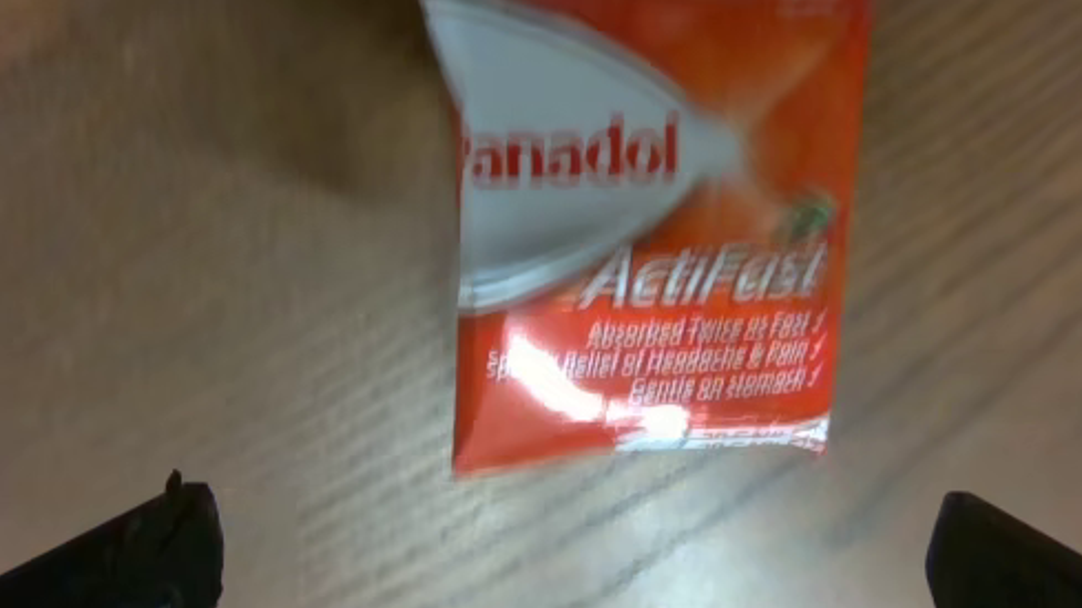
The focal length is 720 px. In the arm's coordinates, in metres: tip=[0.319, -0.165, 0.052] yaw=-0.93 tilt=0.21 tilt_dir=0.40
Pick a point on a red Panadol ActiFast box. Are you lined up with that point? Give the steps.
Red Panadol ActiFast box: pixel (636, 222)
Going straight down, the gripper lands at: (564, 449)
Gap right in the image ≈ 0.010 m
Gap up in the image ≈ 0.041 m
Image right, in the arm's axes = (cos(yaw), sin(yaw)) = (cos(-0.93), sin(-0.93)) = (0.598, -0.802)
Image up, in the arm's axes = (-sin(yaw), cos(yaw)) = (0.802, 0.598)
Move = gap right * image right + gap up * image up = 0.010 * (0.598, -0.802) + 0.041 * (0.802, 0.598) = (0.039, 0.016) m
Target = tip + move = (0.319, -0.165) + (0.039, 0.016) = (0.358, -0.149) m
Length of the move = sqrt(0.039^2 + 0.016^2) = 0.042 m
Lined up (within 0.02 m)? 0.042 >= 0.02, so no
